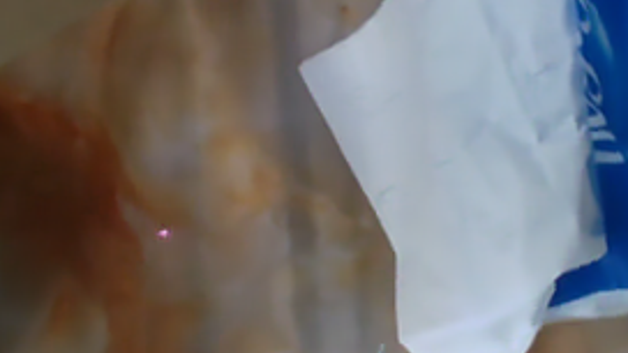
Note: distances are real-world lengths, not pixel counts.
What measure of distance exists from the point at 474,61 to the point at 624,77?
0.168 ft

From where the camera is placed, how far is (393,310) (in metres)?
0.371

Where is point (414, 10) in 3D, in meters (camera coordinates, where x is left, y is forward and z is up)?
(-0.032, 0.329, 0.053)

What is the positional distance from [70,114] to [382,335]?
13.7 centimetres

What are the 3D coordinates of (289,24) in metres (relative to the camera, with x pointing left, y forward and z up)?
(0.009, 0.376, 0.055)

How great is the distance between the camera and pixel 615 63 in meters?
0.322

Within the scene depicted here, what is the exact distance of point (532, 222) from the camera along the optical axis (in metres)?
0.298

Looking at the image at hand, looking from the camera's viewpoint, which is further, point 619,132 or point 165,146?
point 165,146

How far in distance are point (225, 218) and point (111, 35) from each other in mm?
77

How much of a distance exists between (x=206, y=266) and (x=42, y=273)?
2.34 inches

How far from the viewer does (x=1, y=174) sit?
390 millimetres

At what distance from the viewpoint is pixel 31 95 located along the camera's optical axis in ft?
1.273

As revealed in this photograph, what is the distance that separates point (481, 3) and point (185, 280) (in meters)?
0.149

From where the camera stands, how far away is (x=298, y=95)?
1.232 ft

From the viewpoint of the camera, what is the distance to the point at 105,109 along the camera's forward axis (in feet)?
1.261

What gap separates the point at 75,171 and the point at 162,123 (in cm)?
3.6

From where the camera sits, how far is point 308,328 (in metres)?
0.374

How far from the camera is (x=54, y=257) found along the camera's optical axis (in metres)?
0.387

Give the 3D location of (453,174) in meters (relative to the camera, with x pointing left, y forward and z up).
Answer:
(-0.043, 0.319, 0.001)
